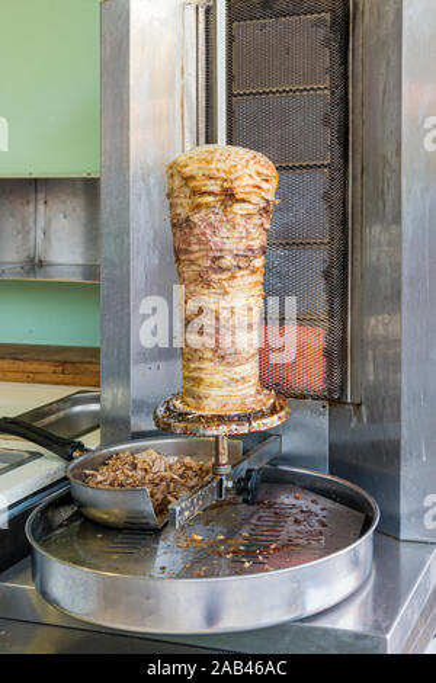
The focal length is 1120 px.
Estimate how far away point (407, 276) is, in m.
1.63
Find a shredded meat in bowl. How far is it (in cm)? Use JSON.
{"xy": [151, 475], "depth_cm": 160.3}
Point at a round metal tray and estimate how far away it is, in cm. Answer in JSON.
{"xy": [212, 560], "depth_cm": 143.6}
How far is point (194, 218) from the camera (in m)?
1.41
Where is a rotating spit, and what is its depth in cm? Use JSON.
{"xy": [224, 302], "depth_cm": 141.8}
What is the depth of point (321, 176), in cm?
172.0
